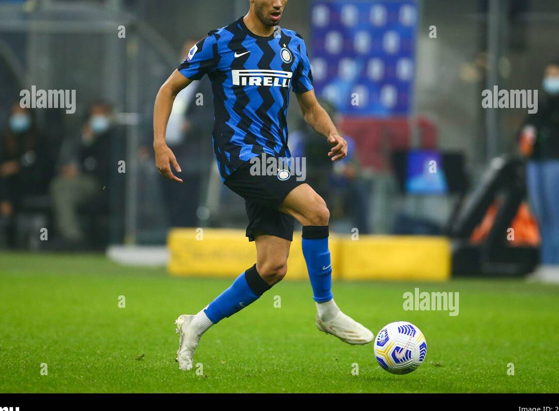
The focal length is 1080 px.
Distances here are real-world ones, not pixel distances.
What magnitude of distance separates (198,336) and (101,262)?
8.30 metres

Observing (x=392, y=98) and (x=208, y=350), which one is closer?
(x=208, y=350)

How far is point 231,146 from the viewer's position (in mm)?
5883

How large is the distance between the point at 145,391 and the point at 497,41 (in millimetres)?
11768

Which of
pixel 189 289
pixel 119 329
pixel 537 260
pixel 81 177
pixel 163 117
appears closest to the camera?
pixel 163 117

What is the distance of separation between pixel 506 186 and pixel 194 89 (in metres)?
4.28

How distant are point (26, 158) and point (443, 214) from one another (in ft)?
19.6

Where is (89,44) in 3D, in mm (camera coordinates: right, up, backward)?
(-2841, 2399, -16075)

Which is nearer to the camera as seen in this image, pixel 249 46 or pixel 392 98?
pixel 249 46

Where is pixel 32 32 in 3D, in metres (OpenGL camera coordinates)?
(-3.68, 2.58, -16.03)

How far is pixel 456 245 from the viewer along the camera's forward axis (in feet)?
41.2

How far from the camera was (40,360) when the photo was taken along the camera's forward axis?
610 centimetres

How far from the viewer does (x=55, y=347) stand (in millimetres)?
6627

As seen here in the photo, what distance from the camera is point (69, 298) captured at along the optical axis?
9.64m

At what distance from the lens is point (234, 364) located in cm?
609

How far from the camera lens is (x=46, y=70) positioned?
16.2 metres

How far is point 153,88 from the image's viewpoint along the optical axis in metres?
15.7

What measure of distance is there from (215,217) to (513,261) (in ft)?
12.9

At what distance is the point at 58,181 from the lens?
15305 millimetres

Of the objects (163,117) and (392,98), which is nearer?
(163,117)

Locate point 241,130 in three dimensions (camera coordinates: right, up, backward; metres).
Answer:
(-0.21, 0.41, -5.89)

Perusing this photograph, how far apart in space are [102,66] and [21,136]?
1687 millimetres

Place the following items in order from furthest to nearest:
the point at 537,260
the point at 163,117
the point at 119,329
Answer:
the point at 537,260 → the point at 119,329 → the point at 163,117
